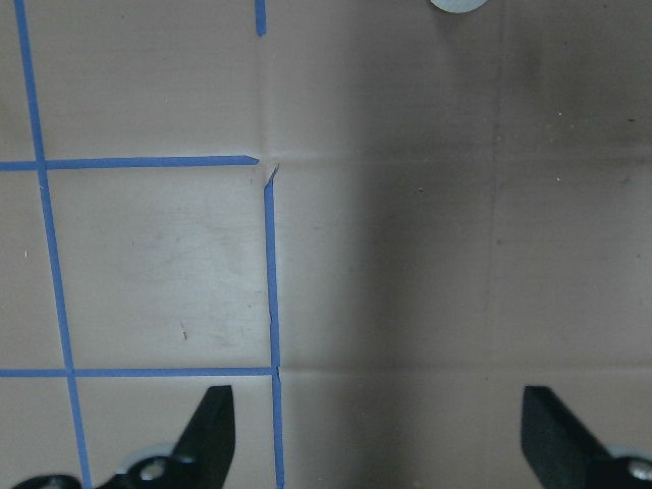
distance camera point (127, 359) 54.5 cm
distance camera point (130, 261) 52.2 cm
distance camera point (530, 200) 49.9 cm
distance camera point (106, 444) 56.8 cm
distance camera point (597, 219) 50.2 cm
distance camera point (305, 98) 48.4 cm
